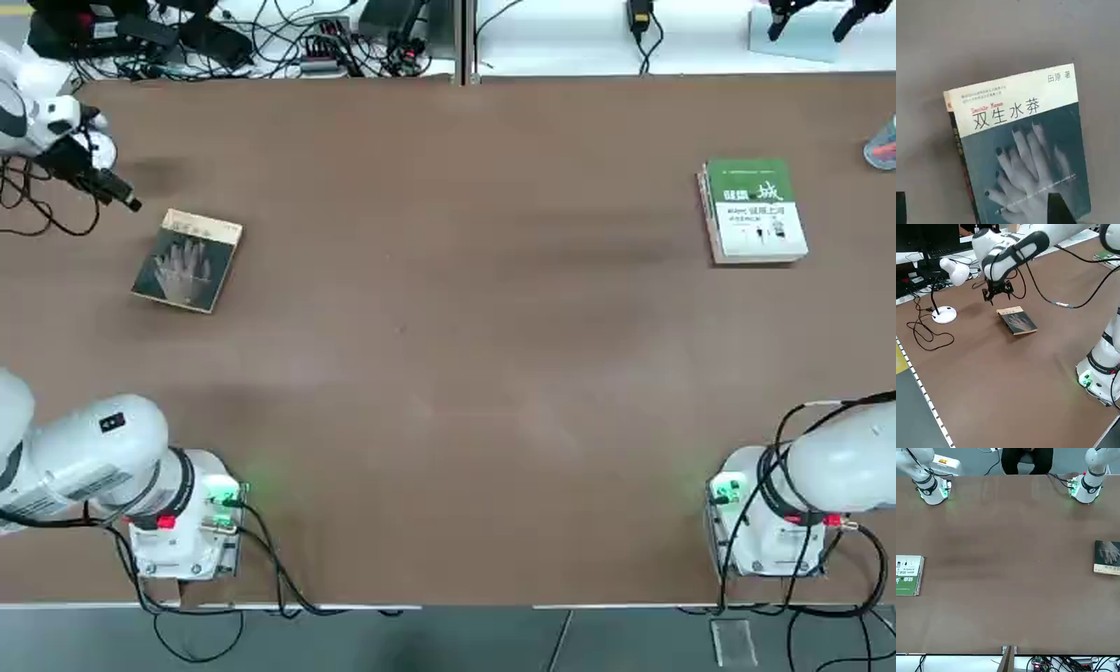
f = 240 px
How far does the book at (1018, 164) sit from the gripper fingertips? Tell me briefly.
Approximately 135 mm.
